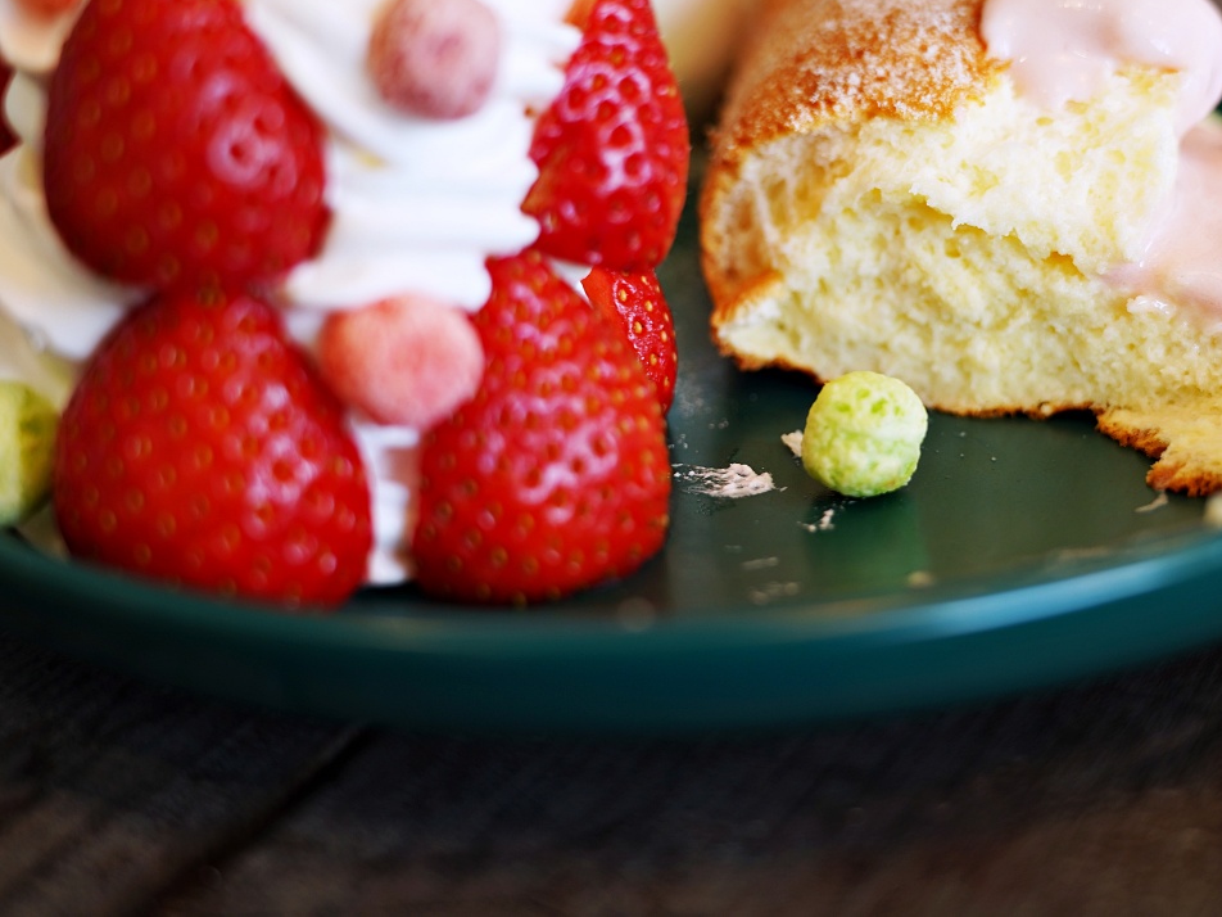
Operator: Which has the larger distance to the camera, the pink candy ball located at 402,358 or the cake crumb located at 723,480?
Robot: It's the cake crumb.
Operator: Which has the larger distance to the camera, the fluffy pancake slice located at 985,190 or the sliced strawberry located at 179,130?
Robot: It's the fluffy pancake slice.
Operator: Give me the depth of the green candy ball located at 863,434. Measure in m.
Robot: Maybe 0.242 meters.
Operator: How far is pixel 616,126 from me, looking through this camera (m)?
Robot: The camera is 0.226 meters from pixel 616,126.
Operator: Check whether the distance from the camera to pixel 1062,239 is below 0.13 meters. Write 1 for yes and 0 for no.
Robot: 0
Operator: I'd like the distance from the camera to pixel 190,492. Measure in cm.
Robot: I'd say 20.8 centimeters.
